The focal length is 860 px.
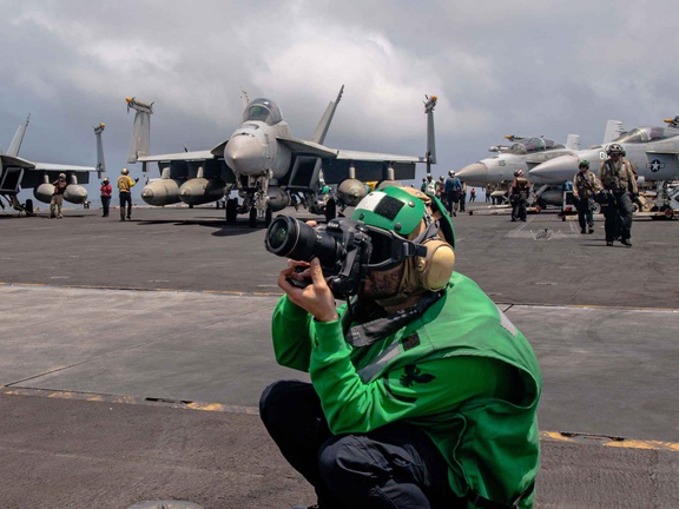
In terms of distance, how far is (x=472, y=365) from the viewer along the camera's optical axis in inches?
96.2

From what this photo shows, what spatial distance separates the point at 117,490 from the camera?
365 centimetres

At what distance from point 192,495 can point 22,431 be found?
1440 millimetres

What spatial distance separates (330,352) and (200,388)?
3.28 meters

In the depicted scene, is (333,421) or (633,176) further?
(633,176)

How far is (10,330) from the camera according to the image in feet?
25.3

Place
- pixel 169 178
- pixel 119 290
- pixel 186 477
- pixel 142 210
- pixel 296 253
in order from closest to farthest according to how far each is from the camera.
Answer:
pixel 296 253 → pixel 186 477 → pixel 119 290 → pixel 169 178 → pixel 142 210

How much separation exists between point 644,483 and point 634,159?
26.7 m

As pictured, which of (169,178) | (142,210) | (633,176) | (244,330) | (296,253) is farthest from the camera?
(142,210)

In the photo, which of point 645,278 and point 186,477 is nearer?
point 186,477

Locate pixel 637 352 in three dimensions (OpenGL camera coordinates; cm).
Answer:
(228, -75, -644)

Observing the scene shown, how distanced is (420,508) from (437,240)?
2.57ft

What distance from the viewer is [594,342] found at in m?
6.89

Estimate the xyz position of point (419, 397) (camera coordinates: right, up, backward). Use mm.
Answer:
(225, -405, -2422)

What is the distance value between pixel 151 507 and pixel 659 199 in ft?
93.7

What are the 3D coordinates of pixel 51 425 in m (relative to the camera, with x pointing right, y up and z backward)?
(-1.52, -0.91, -4.69)

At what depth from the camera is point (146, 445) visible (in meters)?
4.29

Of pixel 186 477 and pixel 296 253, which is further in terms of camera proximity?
pixel 186 477

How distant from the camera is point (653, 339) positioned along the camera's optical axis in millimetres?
6935

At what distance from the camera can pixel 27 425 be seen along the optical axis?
470 centimetres

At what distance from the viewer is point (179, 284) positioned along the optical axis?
11002 millimetres

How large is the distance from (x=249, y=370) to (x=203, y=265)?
25.6 ft

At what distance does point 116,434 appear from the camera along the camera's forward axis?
451 centimetres
